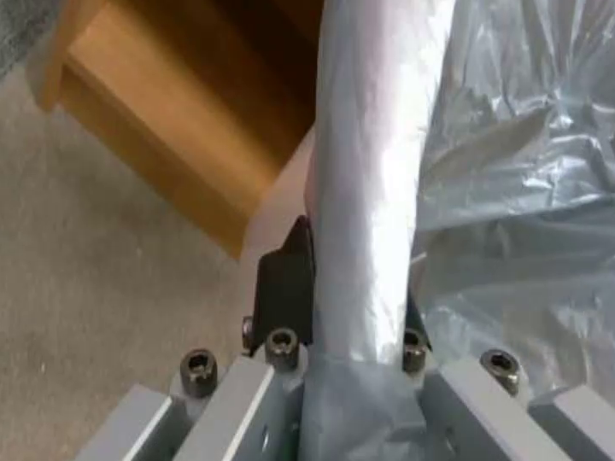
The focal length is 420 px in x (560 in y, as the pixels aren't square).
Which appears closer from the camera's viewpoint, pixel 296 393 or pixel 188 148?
pixel 296 393

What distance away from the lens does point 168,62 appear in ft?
1.409

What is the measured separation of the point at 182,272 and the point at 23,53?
0.740ft

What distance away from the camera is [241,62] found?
0.510 metres

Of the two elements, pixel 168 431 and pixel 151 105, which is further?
pixel 151 105

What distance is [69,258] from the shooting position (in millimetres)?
363

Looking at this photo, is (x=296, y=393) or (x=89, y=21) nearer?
(x=296, y=393)

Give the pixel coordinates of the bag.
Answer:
[555, 141]

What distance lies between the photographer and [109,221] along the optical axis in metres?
0.399

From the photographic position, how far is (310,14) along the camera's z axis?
61.5cm

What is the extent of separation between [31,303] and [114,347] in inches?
2.87

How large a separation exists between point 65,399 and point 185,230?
176 millimetres

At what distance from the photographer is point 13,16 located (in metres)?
0.402

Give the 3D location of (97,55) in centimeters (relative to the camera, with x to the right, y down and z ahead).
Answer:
(-19.3, -12.1, 37.3)

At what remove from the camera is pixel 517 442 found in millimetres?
72

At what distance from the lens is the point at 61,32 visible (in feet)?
1.130

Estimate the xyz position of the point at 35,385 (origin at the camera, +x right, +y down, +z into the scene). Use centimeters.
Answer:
(-21.4, 9.2, 31.5)

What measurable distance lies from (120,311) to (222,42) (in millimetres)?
266
